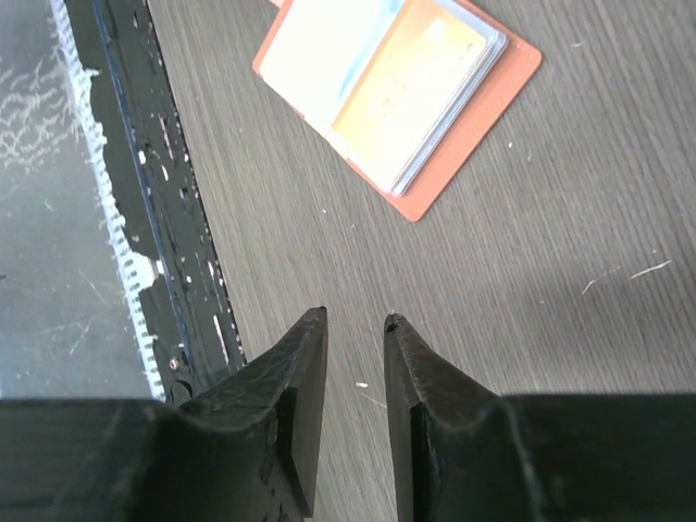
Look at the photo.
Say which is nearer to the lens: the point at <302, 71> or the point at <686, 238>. the point at <686, 238>
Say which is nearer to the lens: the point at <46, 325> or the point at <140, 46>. the point at <140, 46>
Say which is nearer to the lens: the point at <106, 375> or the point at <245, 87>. the point at <245, 87>
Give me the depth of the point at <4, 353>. 59.0cm
